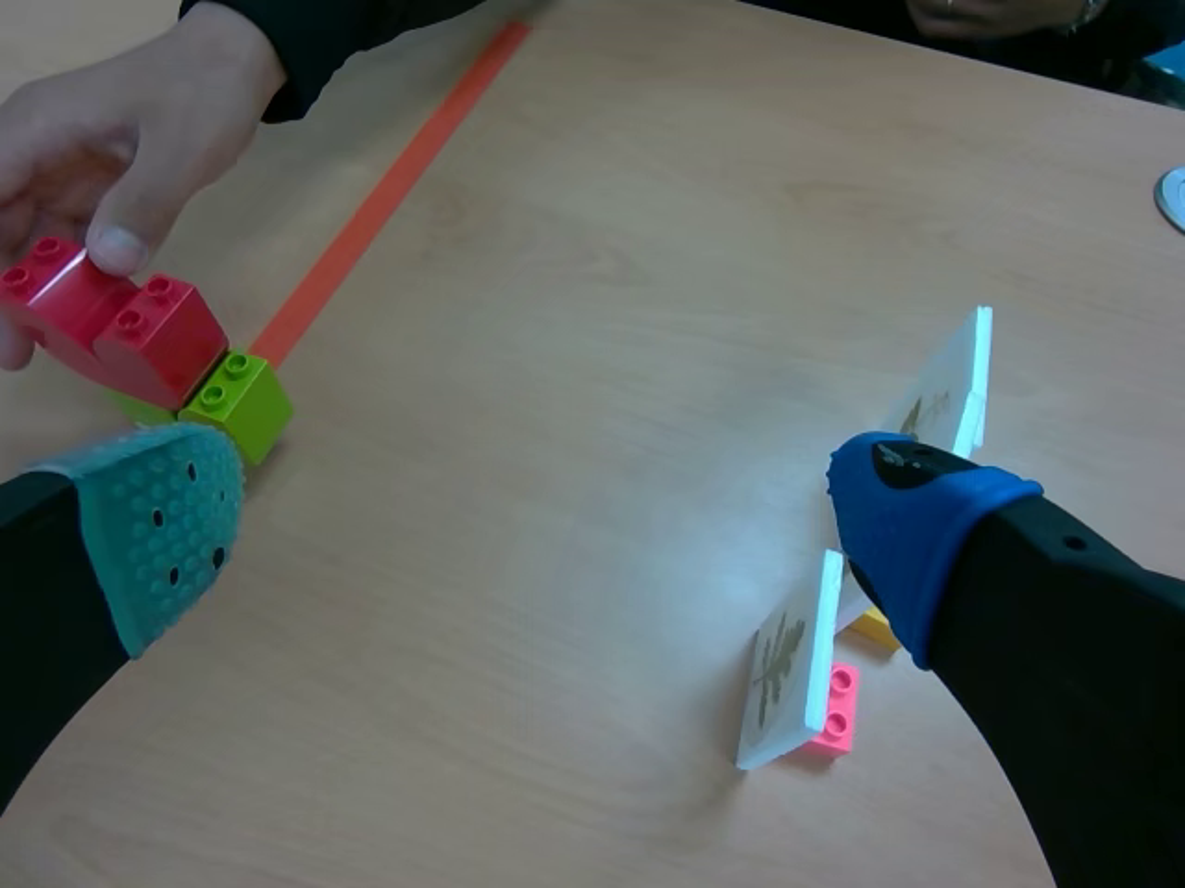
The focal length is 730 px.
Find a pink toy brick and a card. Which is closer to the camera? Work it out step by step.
Pink toy brick: pixel (834, 744), depth ≈ 27.1 cm
Card: pixel (797, 639), depth ≈ 23.2 cm
Depths: 23.2 < 27.1
Closer to the camera: card
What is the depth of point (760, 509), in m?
0.337
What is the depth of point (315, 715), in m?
0.284
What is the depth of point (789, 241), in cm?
42.3
